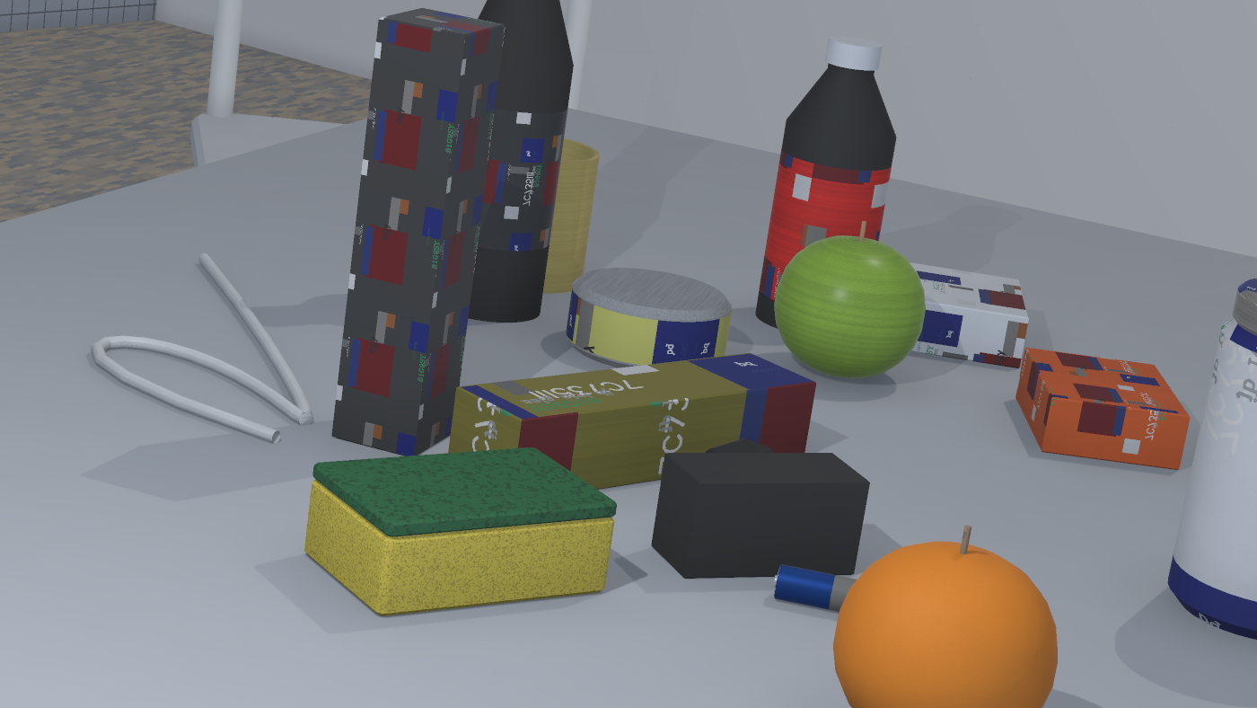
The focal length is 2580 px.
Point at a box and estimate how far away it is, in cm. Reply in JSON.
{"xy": [417, 228], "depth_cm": 112.6}
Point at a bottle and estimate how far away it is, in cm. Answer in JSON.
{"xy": [830, 163], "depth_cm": 141.5}
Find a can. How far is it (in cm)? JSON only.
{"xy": [646, 317], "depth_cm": 131.7}
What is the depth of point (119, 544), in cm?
100.8
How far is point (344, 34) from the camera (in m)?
5.509
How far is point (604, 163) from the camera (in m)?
1.799
